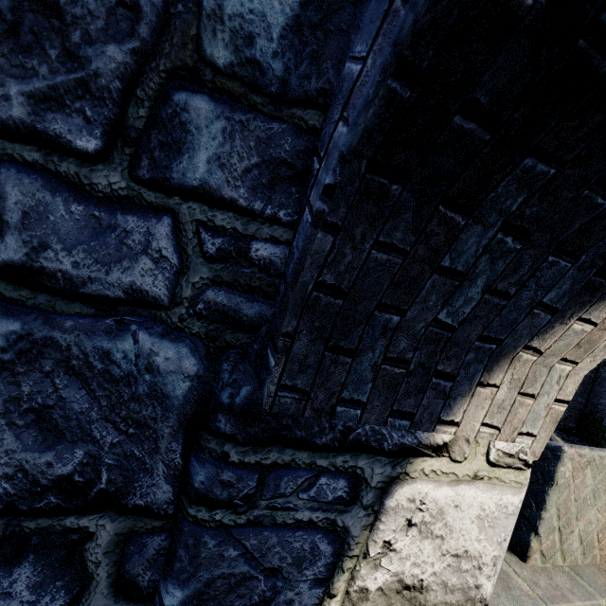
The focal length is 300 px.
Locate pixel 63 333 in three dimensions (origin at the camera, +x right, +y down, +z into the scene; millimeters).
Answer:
(-644, 83, 816)

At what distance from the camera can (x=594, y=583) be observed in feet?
7.71

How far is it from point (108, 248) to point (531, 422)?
1.65 meters

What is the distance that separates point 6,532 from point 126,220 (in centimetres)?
93

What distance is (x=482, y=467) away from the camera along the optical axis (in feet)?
3.99

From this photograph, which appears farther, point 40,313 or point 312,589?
point 312,589

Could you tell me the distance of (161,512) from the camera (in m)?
0.97

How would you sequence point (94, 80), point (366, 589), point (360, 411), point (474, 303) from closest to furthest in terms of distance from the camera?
point (94, 80)
point (474, 303)
point (360, 411)
point (366, 589)

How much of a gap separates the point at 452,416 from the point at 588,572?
2.83 metres

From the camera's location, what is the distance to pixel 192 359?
3.04ft

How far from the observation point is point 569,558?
8.10ft

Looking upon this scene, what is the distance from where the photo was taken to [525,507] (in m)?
2.44

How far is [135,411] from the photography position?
900 millimetres

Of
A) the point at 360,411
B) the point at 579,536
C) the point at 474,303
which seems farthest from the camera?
the point at 579,536

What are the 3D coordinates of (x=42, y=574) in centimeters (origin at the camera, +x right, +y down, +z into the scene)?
(-76, 80, 89)

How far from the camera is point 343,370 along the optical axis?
96 centimetres

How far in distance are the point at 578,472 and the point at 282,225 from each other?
3.04 metres

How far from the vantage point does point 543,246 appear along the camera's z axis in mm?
862

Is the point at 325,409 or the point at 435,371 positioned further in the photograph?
the point at 435,371

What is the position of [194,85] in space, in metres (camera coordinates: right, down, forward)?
(-0.29, -0.59, 0.82)

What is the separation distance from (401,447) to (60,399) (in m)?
1.09

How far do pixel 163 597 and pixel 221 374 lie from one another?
0.75 m

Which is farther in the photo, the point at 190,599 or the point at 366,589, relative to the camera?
the point at 366,589
